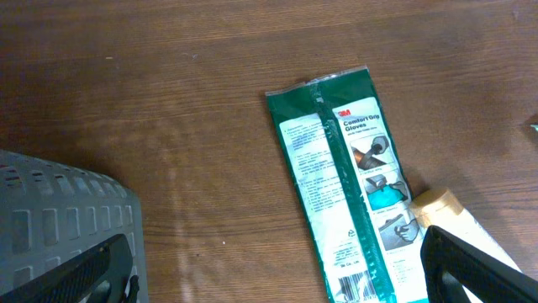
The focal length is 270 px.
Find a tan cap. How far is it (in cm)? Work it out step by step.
Location: (435, 205)
Edge pixels: (415, 216), (455, 196)
Size in pixels = √((455 - 415)² + (216 - 196)²) = 45 px
True size ≈ 4.7 cm
Depth = focal length · true size / size in pixels = 270 · 4.7 / 45 = 28.2 cm
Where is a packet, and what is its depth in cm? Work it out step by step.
Location: (337, 144)
Edge pixels: (303, 210), (404, 179)
Size in pixels = √((404 - 303)² + (210 - 179)²) = 106 px
True size ≈ 12.8 cm
Depth = focal length · true size / size in pixels = 270 · 12.8 / 106 = 32.6 cm
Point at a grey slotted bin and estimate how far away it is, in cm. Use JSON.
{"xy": [68, 206], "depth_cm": 21.6}
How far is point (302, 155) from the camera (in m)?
0.342
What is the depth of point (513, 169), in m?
0.333
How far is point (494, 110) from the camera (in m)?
0.345
